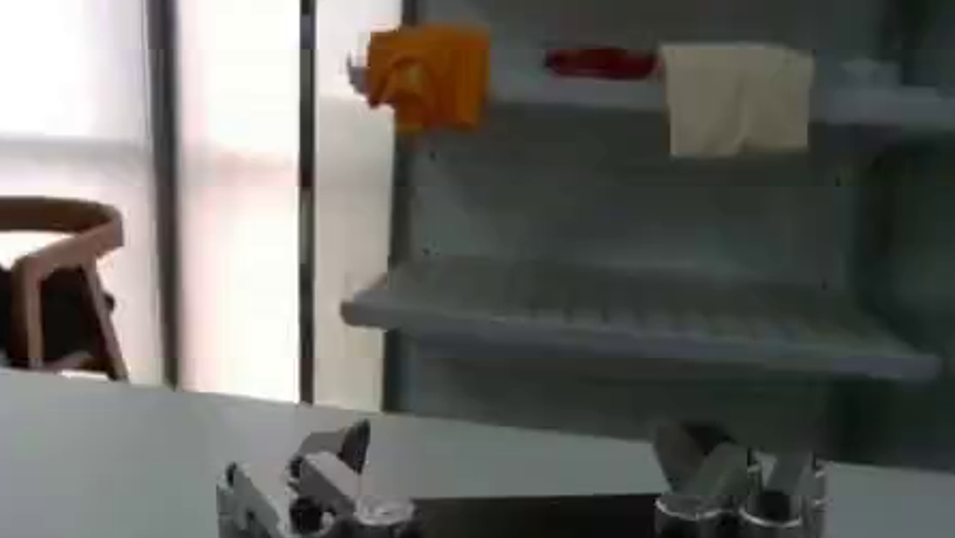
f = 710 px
the cloth at (739, 86) width, estimated	19.3 centimeters
estimated depth of the cloth at (739, 86)	98.9 centimeters
